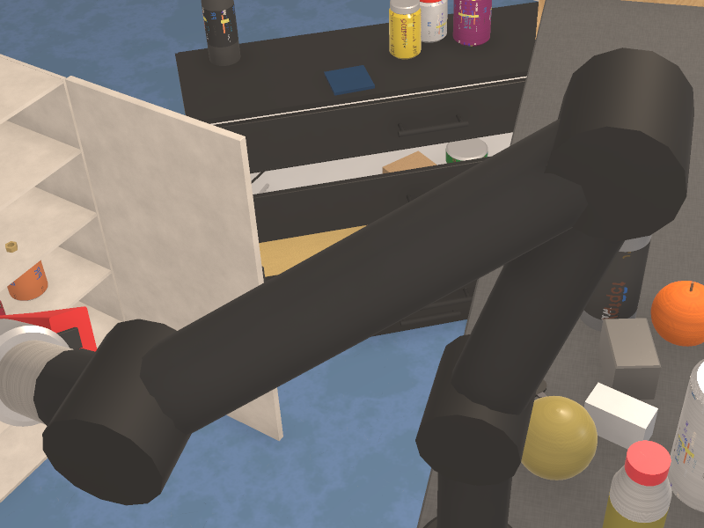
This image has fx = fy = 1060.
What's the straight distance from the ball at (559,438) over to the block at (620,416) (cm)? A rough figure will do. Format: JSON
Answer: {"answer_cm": 8}
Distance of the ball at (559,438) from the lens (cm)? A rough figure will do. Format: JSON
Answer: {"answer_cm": 83}
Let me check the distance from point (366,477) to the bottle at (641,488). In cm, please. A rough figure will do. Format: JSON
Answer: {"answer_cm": 133}
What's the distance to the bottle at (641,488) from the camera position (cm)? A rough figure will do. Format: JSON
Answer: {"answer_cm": 74}
